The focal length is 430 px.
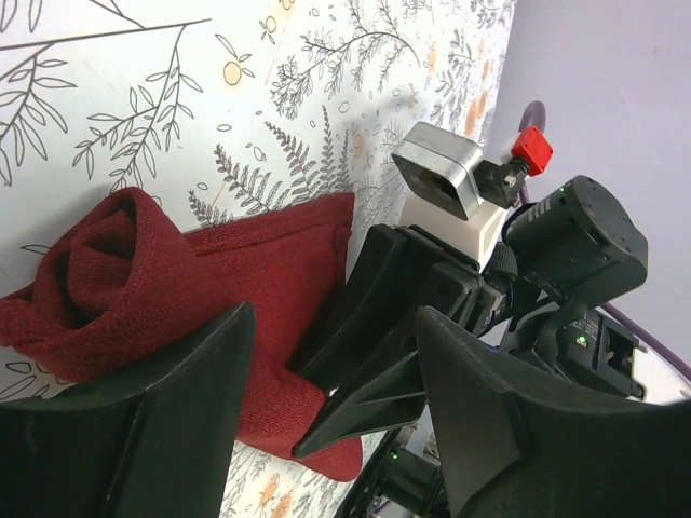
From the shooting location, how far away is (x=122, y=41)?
114mm

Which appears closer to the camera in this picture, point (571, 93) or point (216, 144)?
point (216, 144)

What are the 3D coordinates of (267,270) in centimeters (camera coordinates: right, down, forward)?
(-3.2, 0.3, 19.5)

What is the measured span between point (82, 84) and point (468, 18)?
0.340m

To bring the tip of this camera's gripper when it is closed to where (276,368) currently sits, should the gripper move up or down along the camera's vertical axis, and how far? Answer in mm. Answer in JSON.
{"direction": "down", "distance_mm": 33}

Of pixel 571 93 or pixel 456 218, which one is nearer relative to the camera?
pixel 456 218

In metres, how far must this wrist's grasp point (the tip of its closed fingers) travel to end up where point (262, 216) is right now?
0.062

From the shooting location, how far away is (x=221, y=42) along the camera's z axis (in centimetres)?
14.2

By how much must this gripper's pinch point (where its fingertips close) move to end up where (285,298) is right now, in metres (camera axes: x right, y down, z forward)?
(-0.024, 0.000, 0.062)

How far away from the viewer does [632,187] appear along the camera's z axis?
1.729 ft

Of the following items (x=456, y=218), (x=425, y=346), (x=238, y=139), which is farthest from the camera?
(x=456, y=218)

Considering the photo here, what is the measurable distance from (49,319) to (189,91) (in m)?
0.080

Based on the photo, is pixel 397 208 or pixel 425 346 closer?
pixel 425 346

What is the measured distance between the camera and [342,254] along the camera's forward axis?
0.258 meters

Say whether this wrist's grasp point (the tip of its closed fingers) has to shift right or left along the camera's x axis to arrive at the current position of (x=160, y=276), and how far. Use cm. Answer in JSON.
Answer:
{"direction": "left", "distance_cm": 4.7}

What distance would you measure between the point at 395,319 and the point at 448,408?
0.144m

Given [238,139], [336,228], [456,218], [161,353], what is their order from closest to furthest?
[161,353]
[238,139]
[456,218]
[336,228]

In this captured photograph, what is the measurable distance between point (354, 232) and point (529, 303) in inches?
4.90

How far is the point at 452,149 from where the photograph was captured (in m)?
0.194

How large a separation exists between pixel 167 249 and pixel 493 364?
9.1 cm

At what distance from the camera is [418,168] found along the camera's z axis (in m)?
0.199

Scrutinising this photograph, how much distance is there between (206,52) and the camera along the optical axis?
13.8 cm

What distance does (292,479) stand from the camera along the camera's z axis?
0.297 metres

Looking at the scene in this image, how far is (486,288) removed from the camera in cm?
21.1

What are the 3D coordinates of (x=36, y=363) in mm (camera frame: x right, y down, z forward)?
(-84, 28, 117)

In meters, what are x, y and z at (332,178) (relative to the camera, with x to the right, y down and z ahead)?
(-0.003, -0.046, 0.231)

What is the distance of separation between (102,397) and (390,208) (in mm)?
268
